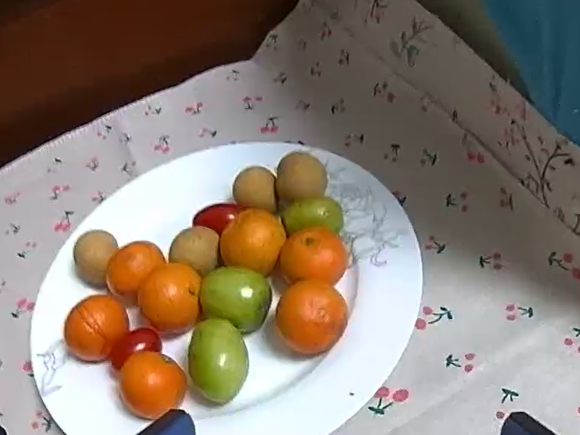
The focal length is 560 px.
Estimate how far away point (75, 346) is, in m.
0.243
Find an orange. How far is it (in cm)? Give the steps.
Position in the image: (311, 310)
Endpoints: (289, 348), (331, 286)
Span in the image = √((331 − 289)² + (348 − 286)²) = 75 px
True span ≈ 3.2 cm
Depth = focal length × true span ÷ span in the image = 560 × 3.2 ÷ 75 = 23.9 cm
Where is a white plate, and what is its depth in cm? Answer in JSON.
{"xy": [290, 401], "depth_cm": 23.0}
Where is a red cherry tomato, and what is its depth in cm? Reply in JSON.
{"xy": [137, 340], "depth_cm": 24.4}
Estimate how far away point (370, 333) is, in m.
0.243
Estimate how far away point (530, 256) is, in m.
0.260
